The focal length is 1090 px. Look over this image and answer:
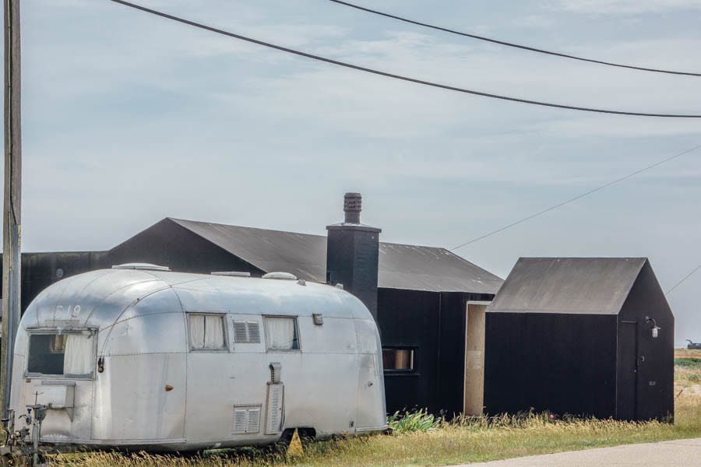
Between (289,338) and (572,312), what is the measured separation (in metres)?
8.79

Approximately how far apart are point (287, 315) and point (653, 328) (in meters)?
10.4

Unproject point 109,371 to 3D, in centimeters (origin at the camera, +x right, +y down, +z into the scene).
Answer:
(-325, 186, 1466)

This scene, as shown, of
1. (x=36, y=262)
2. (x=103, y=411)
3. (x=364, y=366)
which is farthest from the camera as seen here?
(x=36, y=262)

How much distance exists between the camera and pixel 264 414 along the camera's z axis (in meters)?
16.2

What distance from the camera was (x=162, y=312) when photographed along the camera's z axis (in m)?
15.2

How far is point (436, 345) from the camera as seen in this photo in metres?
25.5

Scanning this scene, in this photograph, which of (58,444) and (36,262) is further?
(36,262)

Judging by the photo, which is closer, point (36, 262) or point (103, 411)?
point (103, 411)

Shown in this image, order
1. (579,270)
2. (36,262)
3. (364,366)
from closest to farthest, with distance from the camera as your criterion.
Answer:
1. (364,366)
2. (579,270)
3. (36,262)

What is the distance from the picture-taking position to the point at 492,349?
79.8 feet

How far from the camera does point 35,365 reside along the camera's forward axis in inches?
604

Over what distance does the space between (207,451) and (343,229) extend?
742cm

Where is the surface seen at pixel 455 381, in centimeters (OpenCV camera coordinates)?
(248, 351, 2572)

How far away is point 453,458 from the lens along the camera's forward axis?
53.1 ft

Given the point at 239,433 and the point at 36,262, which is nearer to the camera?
the point at 239,433

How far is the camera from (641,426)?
2269 cm

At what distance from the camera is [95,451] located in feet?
48.6

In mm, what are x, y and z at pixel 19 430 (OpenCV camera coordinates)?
(-4491, 2676, 14742)

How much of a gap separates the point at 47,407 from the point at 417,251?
16.6m

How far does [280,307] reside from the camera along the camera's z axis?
16.9 m

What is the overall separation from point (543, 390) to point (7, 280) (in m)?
12.0

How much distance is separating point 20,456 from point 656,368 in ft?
49.0
